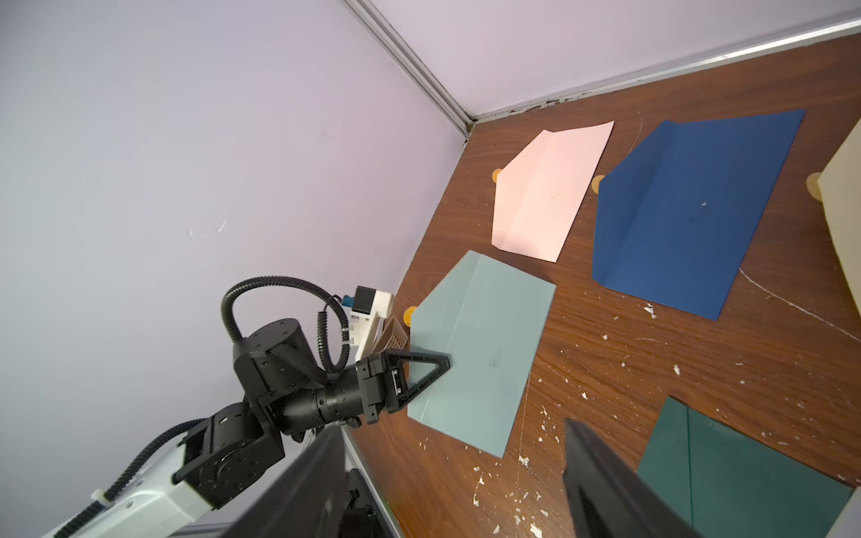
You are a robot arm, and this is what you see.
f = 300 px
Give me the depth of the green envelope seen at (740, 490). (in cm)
24.3

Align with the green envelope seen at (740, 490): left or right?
right

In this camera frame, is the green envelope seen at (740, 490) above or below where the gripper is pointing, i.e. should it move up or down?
down

